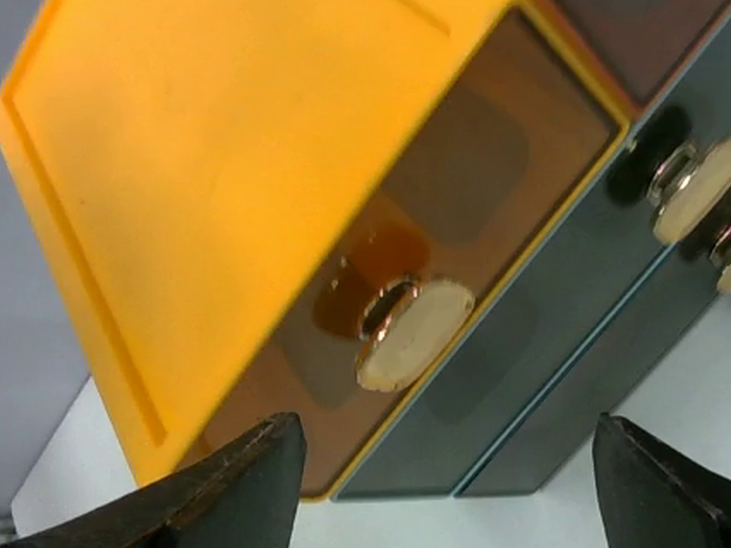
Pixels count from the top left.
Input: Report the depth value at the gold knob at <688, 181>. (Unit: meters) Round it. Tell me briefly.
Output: I'd estimate 0.22m.
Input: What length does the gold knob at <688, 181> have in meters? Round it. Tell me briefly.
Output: 0.04m.
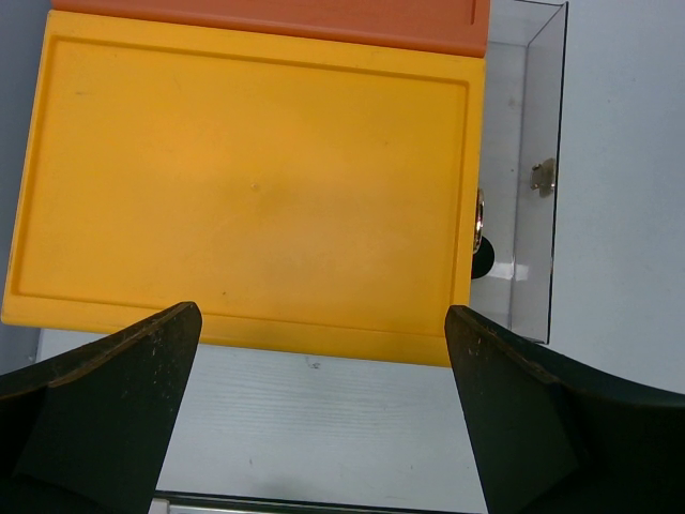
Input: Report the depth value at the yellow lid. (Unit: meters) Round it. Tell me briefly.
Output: I'd estimate 0.21m.
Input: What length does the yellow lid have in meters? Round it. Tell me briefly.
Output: 0.22m.
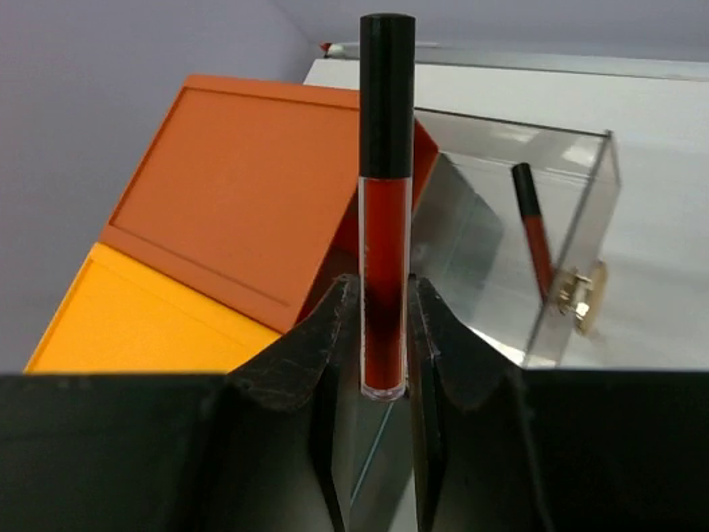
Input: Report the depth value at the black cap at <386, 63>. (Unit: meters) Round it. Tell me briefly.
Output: I'd estimate 0.12m.
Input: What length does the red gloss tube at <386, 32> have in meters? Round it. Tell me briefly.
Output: 0.10m.
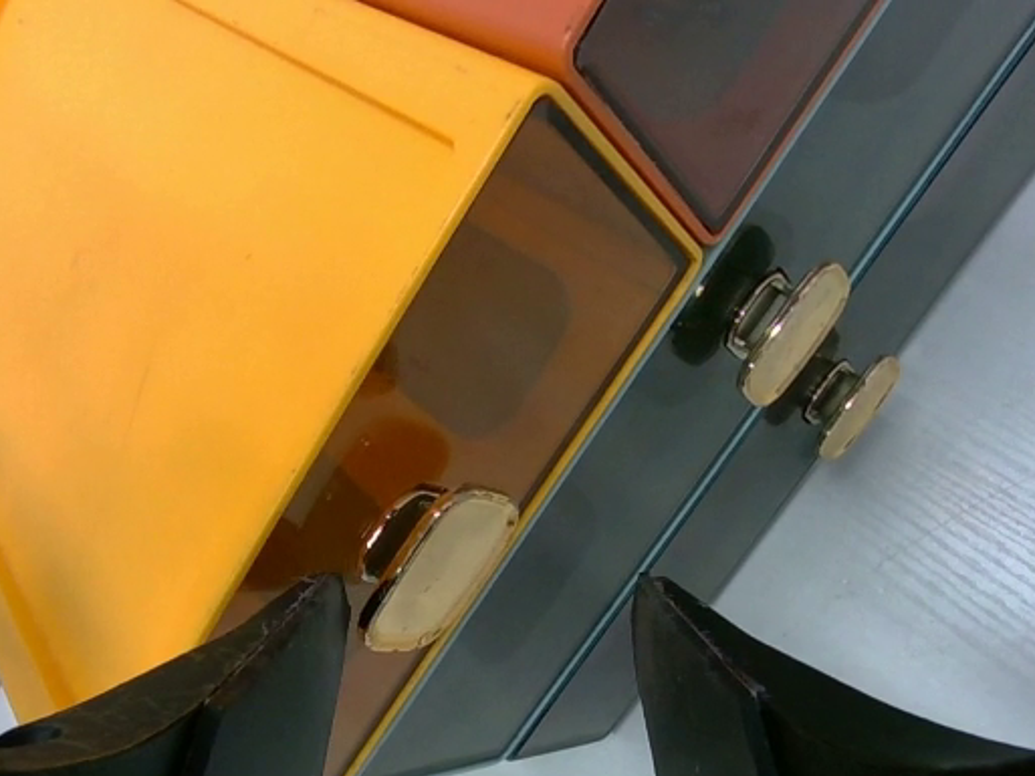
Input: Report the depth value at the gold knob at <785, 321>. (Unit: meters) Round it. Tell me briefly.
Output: I'd estimate 0.19m.
